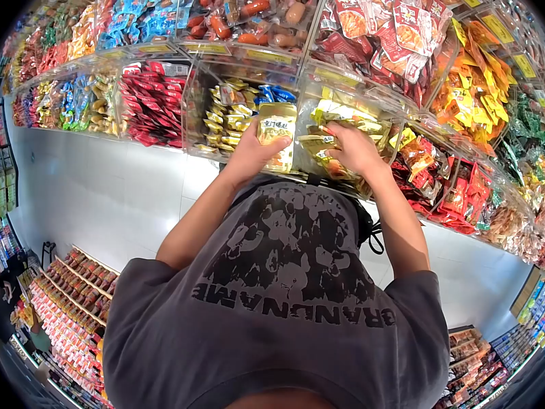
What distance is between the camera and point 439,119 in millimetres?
274

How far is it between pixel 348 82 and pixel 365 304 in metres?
0.353

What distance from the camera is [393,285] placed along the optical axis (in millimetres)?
292

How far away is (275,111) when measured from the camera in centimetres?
33.5

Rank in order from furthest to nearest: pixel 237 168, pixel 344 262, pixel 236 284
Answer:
1. pixel 237 168
2. pixel 344 262
3. pixel 236 284

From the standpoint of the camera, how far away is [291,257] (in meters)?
0.266

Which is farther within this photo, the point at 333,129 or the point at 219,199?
the point at 333,129

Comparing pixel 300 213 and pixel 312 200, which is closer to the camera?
pixel 300 213

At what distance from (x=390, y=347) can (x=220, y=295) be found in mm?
184

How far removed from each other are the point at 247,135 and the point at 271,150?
5.0 centimetres

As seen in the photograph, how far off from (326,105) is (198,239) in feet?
1.420

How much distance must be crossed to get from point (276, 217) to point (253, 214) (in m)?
0.036

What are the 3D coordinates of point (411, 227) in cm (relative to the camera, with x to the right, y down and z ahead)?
(25.5, 4.2, 32.0)

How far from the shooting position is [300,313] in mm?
186

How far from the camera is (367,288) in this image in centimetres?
21.6

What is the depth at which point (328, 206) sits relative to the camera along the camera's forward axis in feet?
1.367

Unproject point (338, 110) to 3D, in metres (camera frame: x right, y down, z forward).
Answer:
(0.169, -0.243, 0.479)

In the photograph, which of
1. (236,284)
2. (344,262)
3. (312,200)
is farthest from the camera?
(312,200)

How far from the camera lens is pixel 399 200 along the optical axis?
33.3 cm

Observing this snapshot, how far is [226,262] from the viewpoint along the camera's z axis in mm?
233

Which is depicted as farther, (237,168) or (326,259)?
(237,168)

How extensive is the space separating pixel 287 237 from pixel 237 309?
0.143 m

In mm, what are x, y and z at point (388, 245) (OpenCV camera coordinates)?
(228, 80, 358)
